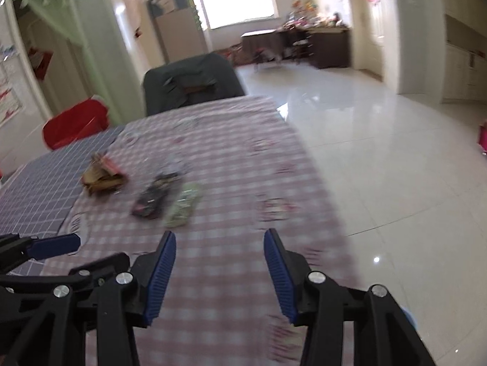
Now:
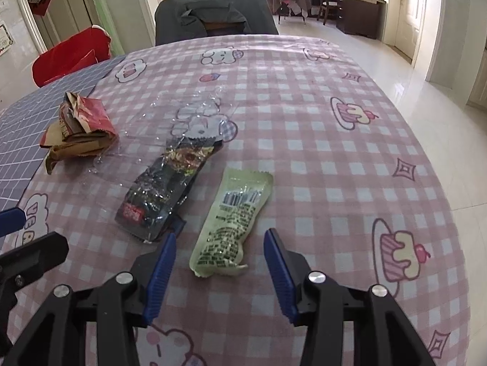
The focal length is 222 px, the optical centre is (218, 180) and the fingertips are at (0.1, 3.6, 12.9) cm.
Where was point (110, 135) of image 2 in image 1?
[123, 177]
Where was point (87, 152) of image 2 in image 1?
[112, 186]
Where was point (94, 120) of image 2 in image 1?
[114, 169]
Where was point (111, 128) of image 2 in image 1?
[123, 173]
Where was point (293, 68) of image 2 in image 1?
[229, 125]
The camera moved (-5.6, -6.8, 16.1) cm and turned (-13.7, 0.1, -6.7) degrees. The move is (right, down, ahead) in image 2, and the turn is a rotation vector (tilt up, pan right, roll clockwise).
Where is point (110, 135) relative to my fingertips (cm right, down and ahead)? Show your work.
In image 1: (123, 177)
Lens distortion: too large to triangulate
Depth ~ 18.5 cm
Right of the camera ~ -10.0 cm
Down from the camera ~ -4.1 cm
From the fingertips = (right, down, depth) - fingertips = (-10.0, -4.1, 18.5) - (0.1, 3.6, 12.9) = (-10.1, -7.7, 5.6) cm
Between the fingers? no
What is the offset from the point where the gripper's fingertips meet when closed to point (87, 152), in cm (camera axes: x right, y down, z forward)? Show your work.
In image 1: (112, 186)
Lens distortion: too large to triangulate
Depth ~ 18.3 cm
Right of the camera ~ -12.4 cm
Down from the camera ~ -2.6 cm
From the fingertips = (right, down, depth) - fingertips = (-12.4, -2.6, 18.3) - (0.1, 3.6, 12.9) = (-12.5, -6.2, 5.4) cm
Between the fingers? no
